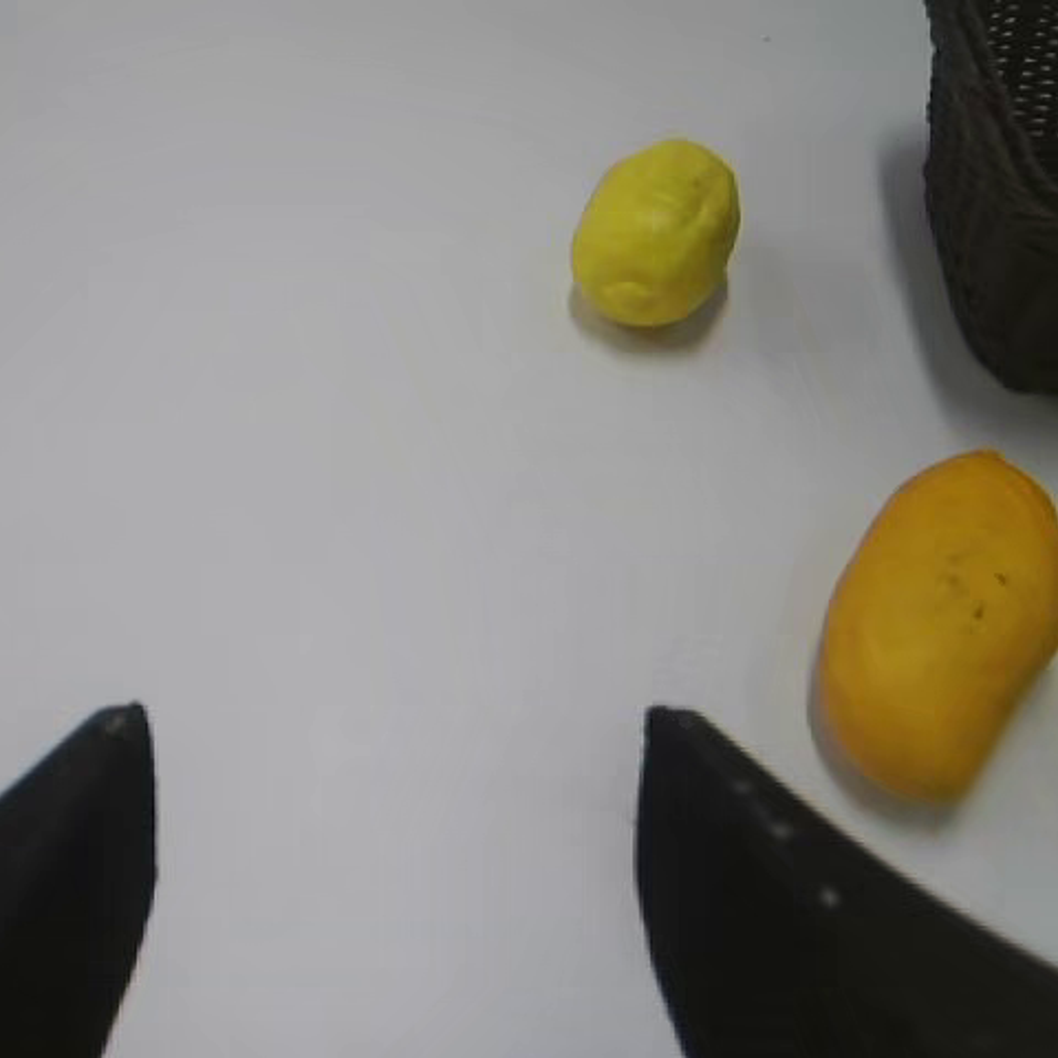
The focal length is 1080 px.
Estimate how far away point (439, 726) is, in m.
0.379
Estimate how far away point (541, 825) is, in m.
0.357
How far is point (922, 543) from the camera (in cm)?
35.2
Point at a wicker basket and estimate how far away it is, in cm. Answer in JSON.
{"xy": [1008, 186], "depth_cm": 38.3}
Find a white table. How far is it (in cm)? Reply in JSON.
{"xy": [263, 441], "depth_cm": 45.2}
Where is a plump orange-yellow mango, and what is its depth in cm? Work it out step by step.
Pixel: (944, 620)
Endpoints: (849, 768), (1034, 481)
Size in the image = sqrt((1034 - 849)^2 + (768 - 481)^2) = 341 px
Physical size: about 11.4 cm
Depth = focal length * physical size / size in the image = 1080 * 11.4 / 341 = 36.1 cm
